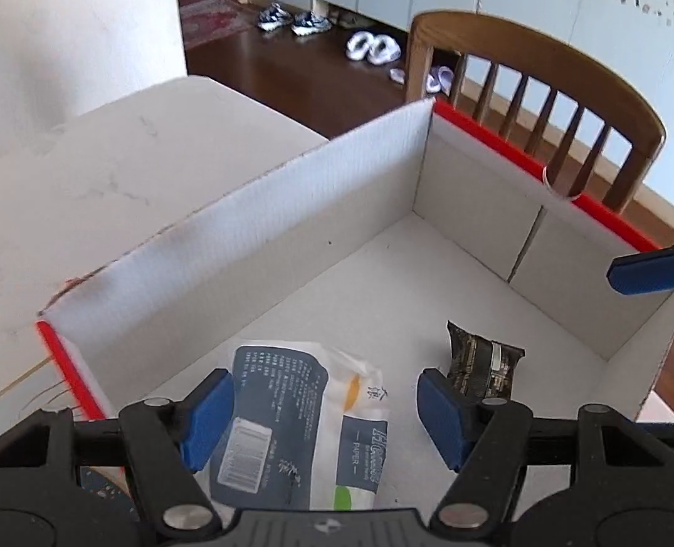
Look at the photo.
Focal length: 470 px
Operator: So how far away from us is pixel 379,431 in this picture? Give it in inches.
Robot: 9.7 in
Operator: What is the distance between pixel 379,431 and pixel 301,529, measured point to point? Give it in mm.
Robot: 197 mm
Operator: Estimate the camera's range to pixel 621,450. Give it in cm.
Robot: 7.8 cm
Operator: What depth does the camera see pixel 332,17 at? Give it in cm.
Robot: 230.8 cm
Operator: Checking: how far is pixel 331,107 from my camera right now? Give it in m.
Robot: 1.852 m
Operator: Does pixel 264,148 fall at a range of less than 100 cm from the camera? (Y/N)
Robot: Y
